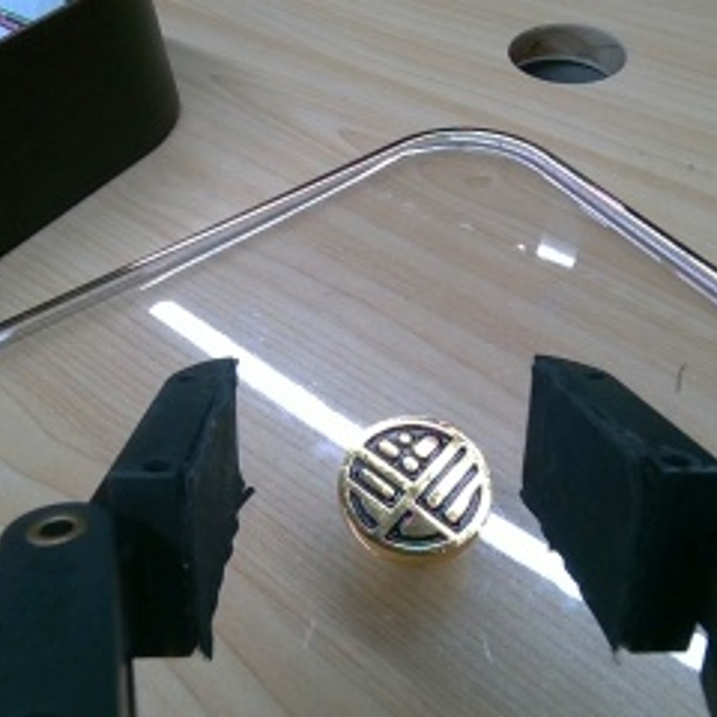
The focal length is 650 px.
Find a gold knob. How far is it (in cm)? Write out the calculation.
Pixel: (416, 485)
Opposite edges: (339, 486), (488, 486)
Size in pixels = 488 - 339 = 149 px
True size ~ 3.2 cm
Distance from the camera = focal length * true size / size in pixels = 650 * 3.2 / 149 = 14.0 cm
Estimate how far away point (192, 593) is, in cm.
7.2
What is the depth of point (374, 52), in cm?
29.7
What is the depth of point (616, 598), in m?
0.08
